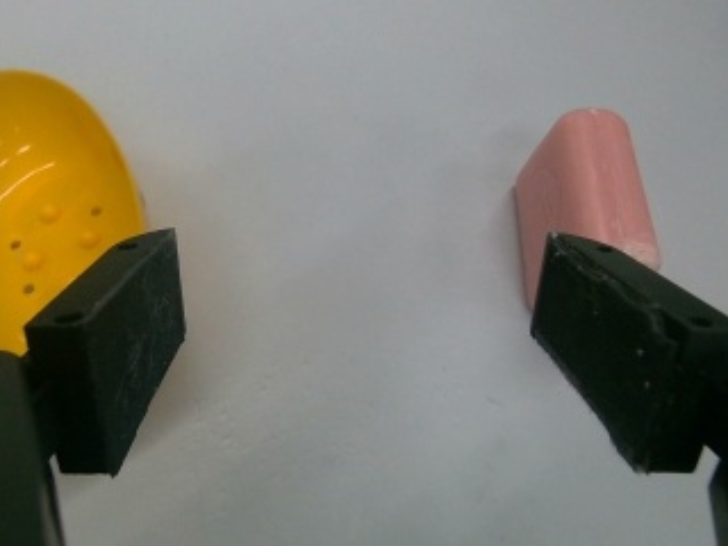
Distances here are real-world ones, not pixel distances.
> dist pixel [481, 221] to pixel [98, 210]?
around 16.8 cm
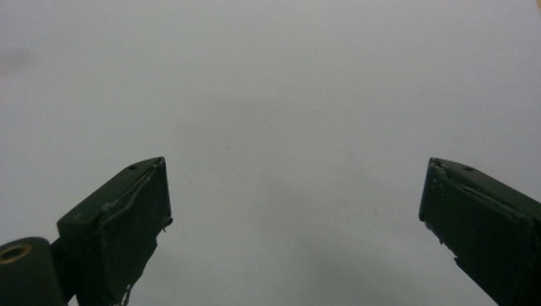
> dist pixel [152, 166] to pixel [277, 290]?
around 8.7 cm
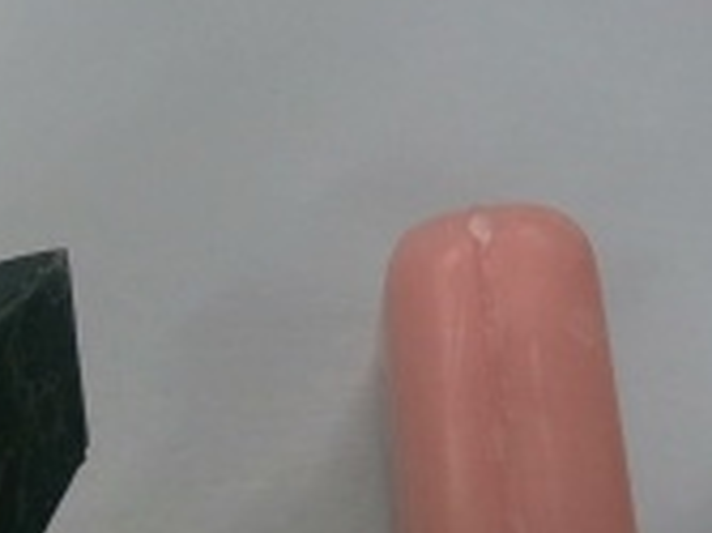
> dist pixel [680, 347] to pixel [424, 275]?
around 7.4 cm
